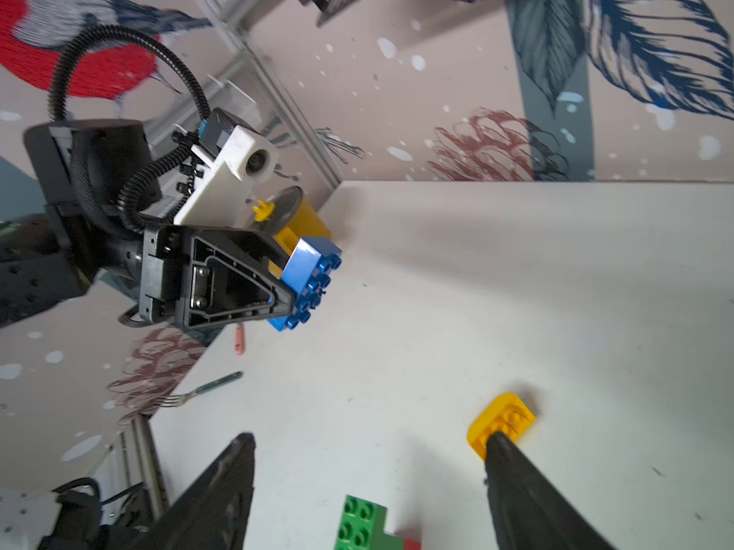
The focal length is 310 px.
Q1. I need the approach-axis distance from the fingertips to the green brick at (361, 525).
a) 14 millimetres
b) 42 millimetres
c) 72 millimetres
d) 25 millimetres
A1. c

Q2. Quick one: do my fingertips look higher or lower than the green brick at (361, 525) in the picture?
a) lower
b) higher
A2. b

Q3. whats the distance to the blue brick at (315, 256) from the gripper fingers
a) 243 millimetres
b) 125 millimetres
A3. b

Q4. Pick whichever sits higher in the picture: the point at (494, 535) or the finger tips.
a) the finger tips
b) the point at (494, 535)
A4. a

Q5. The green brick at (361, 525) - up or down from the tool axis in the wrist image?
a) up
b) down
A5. b

